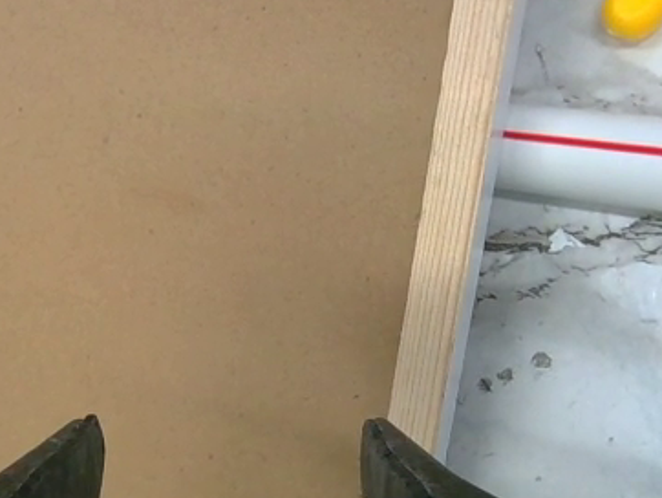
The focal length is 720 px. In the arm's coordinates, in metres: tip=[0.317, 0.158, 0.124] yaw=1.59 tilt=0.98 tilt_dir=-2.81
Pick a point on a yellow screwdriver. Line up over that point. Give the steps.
Yellow screwdriver: at (626, 15)
Going straight down, the gripper lands at: (348, 412)
Gap right in the picture ≈ 0.082 m
Gap up in the picture ≈ 0.113 m
Picture right, in the arm's axes = (cos(yaw), sin(yaw)) = (cos(1.59), sin(1.59)) = (-0.019, 1.000)
Picture up, in the arm's axes = (-sin(yaw), cos(yaw)) = (-1.000, -0.019)
Move = gap right * picture right + gap up * picture up = 0.082 * (-0.019, 1.000) + 0.113 * (-1.000, -0.019) = (-0.115, 0.080) m
Goal = tip + move = (0.317, 0.158) + (-0.115, 0.080) = (0.202, 0.238) m
Length of the move = sqrt((-0.115)^2 + 0.080^2) = 0.140 m
Already lined up (within 0.02 m)? 0.140 >= 0.02, so no
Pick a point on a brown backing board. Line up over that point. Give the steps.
Brown backing board: at (106, 141)
Going straight down, the gripper lands at: (348, 412)
Gap right in the picture ≈ -0.081 m
Gap up in the picture ≈ 0.094 m
Picture right, in the arm's axes = (cos(yaw), sin(yaw)) = (cos(1.59), sin(1.59)) = (-0.019, 1.000)
Picture up, in the arm's axes = (-sin(yaw), cos(yaw)) = (-1.000, -0.019)
Move = gap right * picture right + gap up * picture up = -0.081 * (-0.019, 1.000) + 0.094 * (-1.000, -0.019) = (-0.092, -0.083) m
Goal = tip + move = (0.317, 0.158) + (-0.092, -0.083) = (0.225, 0.075) m
Length of the move = sqrt((-0.092)^2 + (-0.083)^2) = 0.124 m
Already lined up (within 0.02 m)? 0.124 >= 0.02, so no
